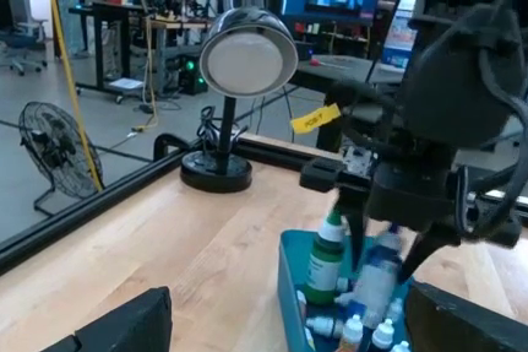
### Using top-left origin pixel coordinates, which of the white cap @ (382, 337) or the bottle @ (327, 243) has the minimum vertical coordinate?
the bottle

### If you convert top-origin pixel y to y-up coordinates using y' = height - y, which has the larger y', the bottle @ (327, 243) or the white cap @ (382, 337)?
the bottle

### Would pushing the bottle @ (327, 243) toward the gripper mean moving it rightward in the camera's view?
no

